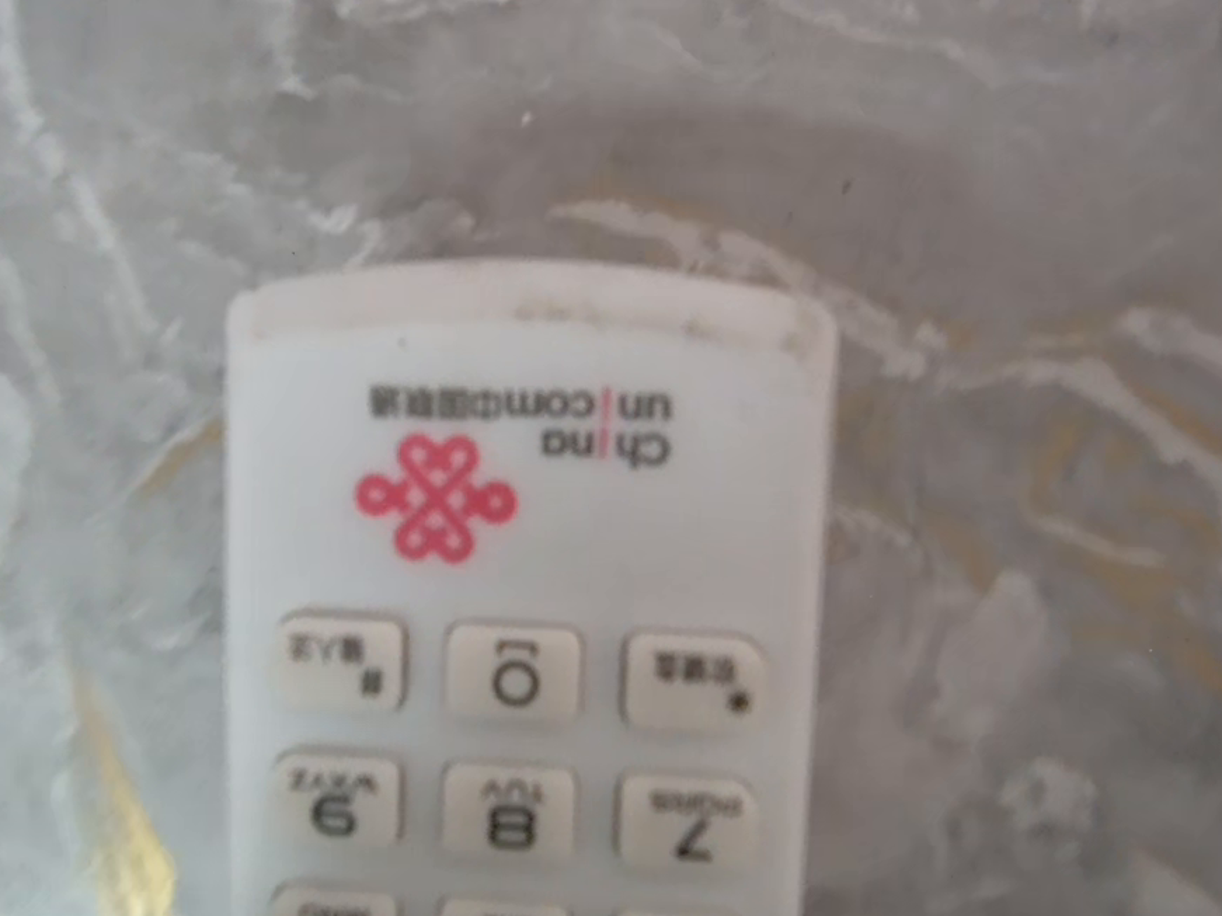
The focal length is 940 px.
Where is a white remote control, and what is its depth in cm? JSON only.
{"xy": [521, 446], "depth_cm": 7.2}
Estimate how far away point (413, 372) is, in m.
0.07
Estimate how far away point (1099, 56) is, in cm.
9.3
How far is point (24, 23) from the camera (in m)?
0.11
